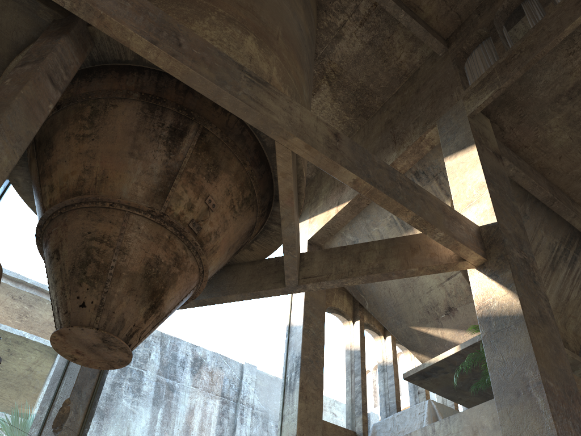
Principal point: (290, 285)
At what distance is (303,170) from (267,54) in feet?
4.82

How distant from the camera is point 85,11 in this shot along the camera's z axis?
449 centimetres

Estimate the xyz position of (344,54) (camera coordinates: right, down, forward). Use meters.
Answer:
(1.15, -4.88, 10.55)

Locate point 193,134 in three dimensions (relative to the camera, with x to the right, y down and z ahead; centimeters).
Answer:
(-109, -169, 559)

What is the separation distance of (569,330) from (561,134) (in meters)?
4.53

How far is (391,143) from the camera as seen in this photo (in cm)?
1032

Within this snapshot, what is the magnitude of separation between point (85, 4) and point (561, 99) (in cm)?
785

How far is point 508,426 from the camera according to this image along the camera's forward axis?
5.41 meters

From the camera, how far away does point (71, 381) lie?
7325 mm

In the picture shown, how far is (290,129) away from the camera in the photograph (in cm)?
538

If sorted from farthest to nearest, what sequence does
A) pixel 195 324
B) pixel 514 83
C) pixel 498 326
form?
1. pixel 195 324
2. pixel 514 83
3. pixel 498 326

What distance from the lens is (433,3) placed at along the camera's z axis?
9.66 meters

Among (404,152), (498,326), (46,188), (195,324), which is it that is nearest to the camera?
(46,188)

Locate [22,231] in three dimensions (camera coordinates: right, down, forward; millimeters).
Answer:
(-10670, -2158, 19888)

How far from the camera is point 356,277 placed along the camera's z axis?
23.3 feet

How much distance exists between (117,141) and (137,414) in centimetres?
4513

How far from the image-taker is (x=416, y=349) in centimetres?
1054

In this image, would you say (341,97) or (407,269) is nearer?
(407,269)

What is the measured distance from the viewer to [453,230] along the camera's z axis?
651 centimetres

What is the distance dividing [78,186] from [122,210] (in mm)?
568

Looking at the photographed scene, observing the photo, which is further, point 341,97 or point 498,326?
point 341,97

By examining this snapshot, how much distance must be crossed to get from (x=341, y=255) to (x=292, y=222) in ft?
4.51

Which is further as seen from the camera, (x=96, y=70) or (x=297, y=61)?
(x=297, y=61)
